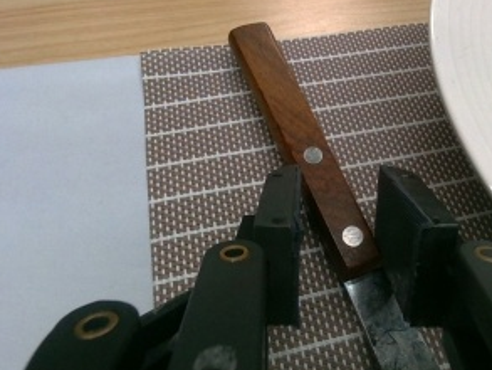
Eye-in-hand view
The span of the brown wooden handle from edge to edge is 0.014 m.
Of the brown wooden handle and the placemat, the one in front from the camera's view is the brown wooden handle.
